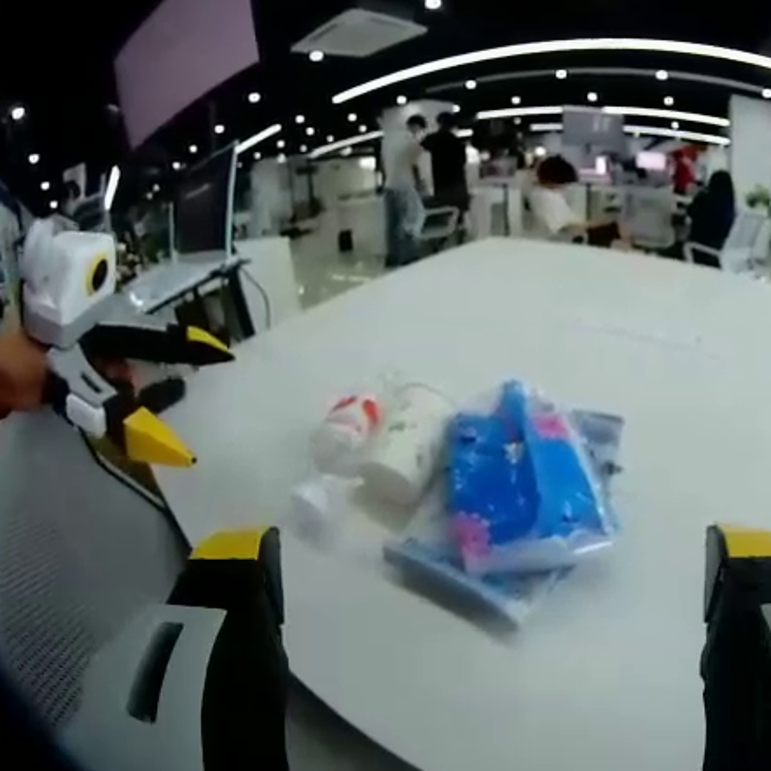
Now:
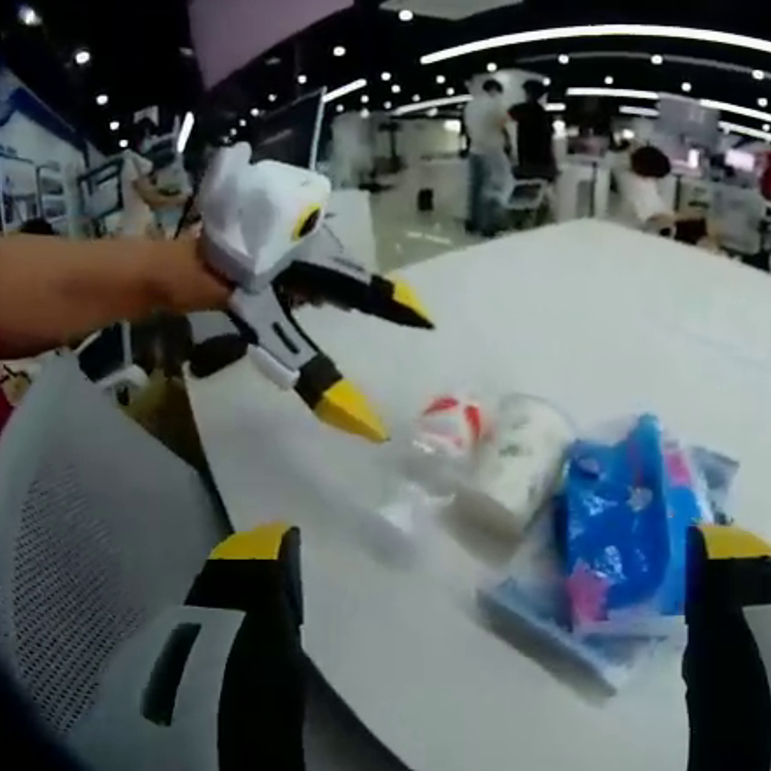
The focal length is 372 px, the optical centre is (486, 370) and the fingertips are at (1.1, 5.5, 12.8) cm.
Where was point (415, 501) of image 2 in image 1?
[330, 487]
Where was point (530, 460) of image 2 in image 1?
[415, 432]
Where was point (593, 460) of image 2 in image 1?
[472, 427]
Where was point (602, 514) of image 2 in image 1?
[481, 470]
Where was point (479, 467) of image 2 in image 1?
[373, 444]
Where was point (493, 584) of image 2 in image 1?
[397, 543]
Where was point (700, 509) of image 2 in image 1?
[577, 457]
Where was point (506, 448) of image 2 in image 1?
[393, 425]
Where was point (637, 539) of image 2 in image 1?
[516, 487]
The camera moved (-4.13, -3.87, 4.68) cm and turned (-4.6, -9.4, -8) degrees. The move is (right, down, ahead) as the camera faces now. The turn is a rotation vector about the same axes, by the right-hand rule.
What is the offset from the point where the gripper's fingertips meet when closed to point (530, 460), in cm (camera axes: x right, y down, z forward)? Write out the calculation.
In image 1: (415, 432)
Lens distortion: small
Corrected for the turn = (415, 432) rotated by (4.6, 9.4, 8) degrees = (471, 395)
Parallax in y = 395 - 460 = -65 px
Pixels from centre = 395 - 370 = 25 px
Depth = (focal length * move down - pixels from centre * move ahead) / parallax = (372 * (-3.87) - 25 * 4.68) / (-65) = (-1439.64 - 117) / (-65) = -1556.64 / (-65) = 23.9 cm
Right of the camera ~ 2.9 cm
Down from the camera ~ 6.0 cm
From the fingertips = (right, down, depth) - fingertips = (2.9, 6.0, 23.9) - (1.1, 5.5, 12.8) = (1.8, 0.5, 11.1) cm
Would closing now pinch that exact spot? no
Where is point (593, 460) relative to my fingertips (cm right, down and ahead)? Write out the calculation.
In image 1: (472, 427)
Lens distortion: too large to triangulate
Estimated depth ~ 24.0 cm
Right of the camera ~ 7.3 cm
Down from the camera ~ 6.2 cm
From the fingertips = (right, down, depth) - fingertips = (7.3, 6.2, 24.0) - (1.1, 5.5, 12.8) = (6.2, 0.7, 11.2) cm
Would closing now pinch that exact spot? no
